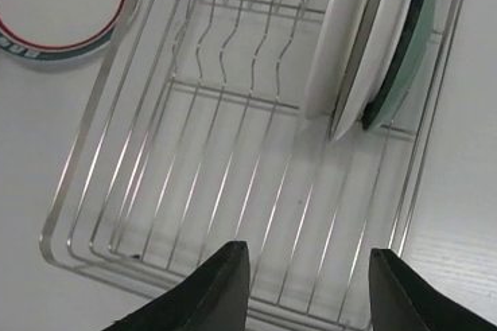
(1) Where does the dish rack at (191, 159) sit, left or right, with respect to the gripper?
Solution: left
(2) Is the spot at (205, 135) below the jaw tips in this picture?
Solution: no
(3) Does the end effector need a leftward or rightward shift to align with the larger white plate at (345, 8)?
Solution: right
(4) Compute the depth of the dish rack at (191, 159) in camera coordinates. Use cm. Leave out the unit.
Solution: 57.3
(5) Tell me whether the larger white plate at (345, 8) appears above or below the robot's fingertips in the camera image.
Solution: above
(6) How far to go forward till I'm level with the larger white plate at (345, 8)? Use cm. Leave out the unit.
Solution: 26.0
